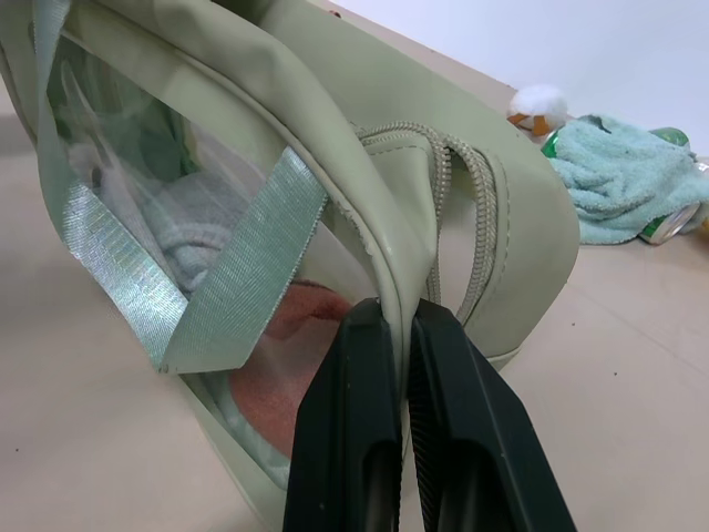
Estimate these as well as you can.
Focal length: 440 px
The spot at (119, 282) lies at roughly 17 cm from the camera.
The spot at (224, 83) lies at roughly 12 cm from the camera.
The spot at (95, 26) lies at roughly 14 cm from the camera.
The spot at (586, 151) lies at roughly 39 cm from the camera.
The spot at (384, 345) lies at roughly 7 cm from the camera.
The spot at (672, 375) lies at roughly 28 cm from the camera.
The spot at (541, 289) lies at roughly 12 cm from the camera.
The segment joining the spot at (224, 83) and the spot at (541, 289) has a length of 10 cm.
